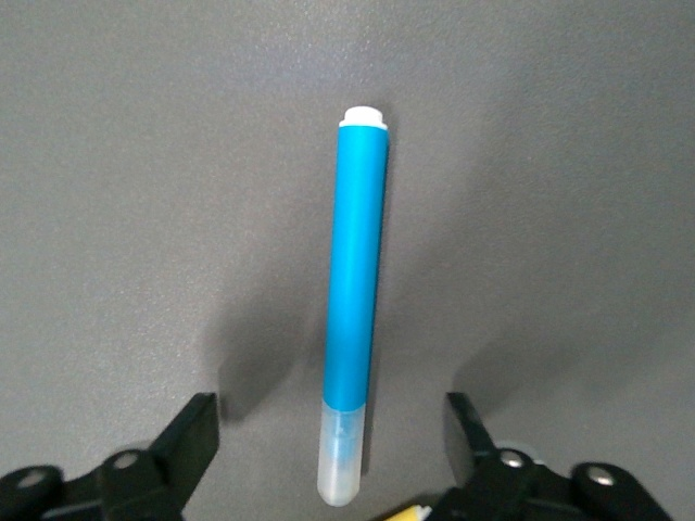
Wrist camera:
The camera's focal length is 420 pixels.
Q1. Estimate how far from the lens point (x=126, y=126) is. Tell me briefly.
A1. Maybe 14.2 centimeters.

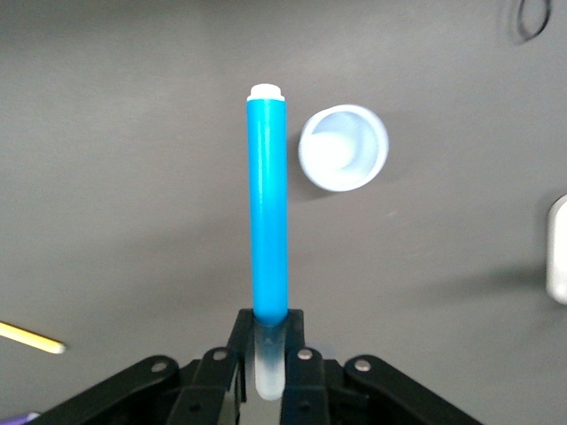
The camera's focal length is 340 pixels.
Q2. Estimate how far from the lens point (x=6, y=142) is. Tell me briefly.
A2. Maybe 45.4 centimeters.

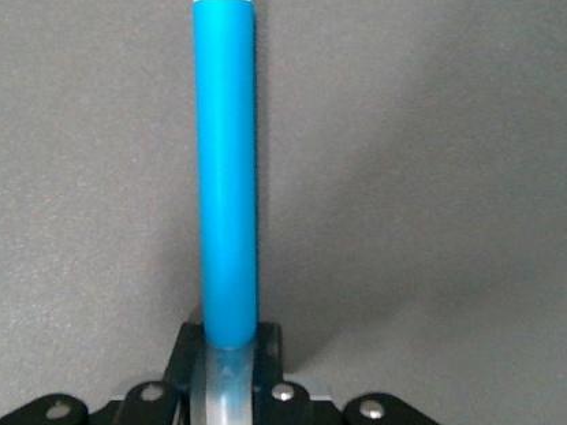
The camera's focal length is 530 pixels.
Q3. Estimate how far from the lens point (x=431, y=148) is. Tell me briefly.
A3. Maybe 15.1 centimeters.

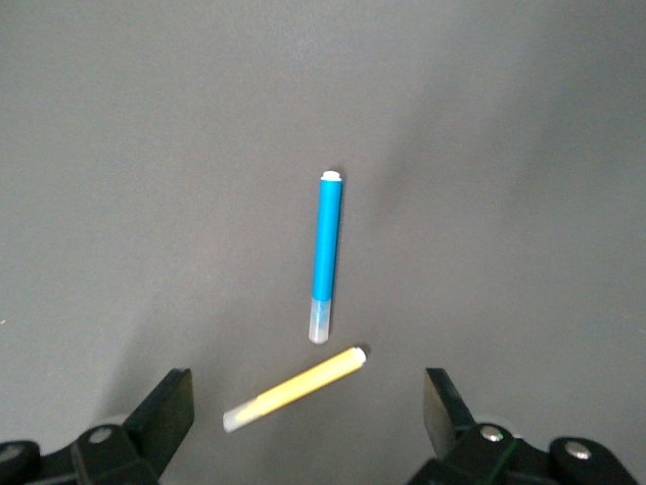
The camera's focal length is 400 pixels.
Q4. Estimate how far from the lens point (x=513, y=107) is. Tell me briefly.
A4. Maybe 28.5 centimeters.

